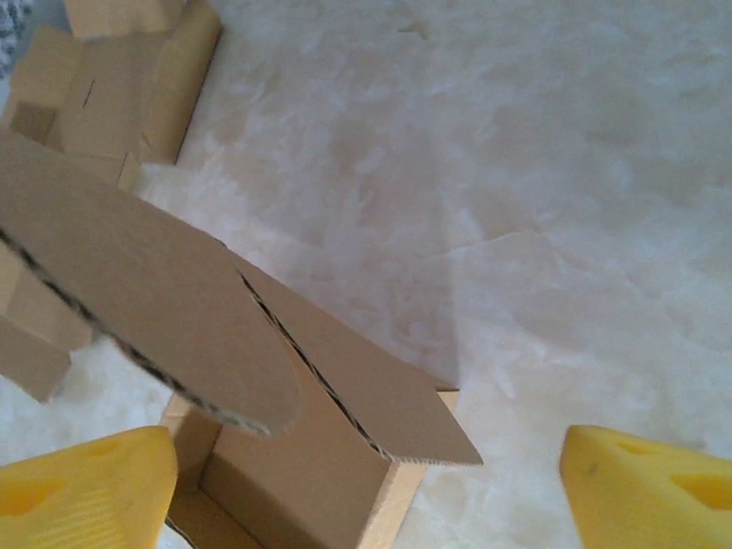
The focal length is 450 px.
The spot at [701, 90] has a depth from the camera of 234 millimeters.
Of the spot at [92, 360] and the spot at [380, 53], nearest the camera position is the spot at [380, 53].
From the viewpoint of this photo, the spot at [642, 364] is 219 millimeters away.
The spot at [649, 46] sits 251 millimeters from the camera.
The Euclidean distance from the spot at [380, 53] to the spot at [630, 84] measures 176 millimeters.
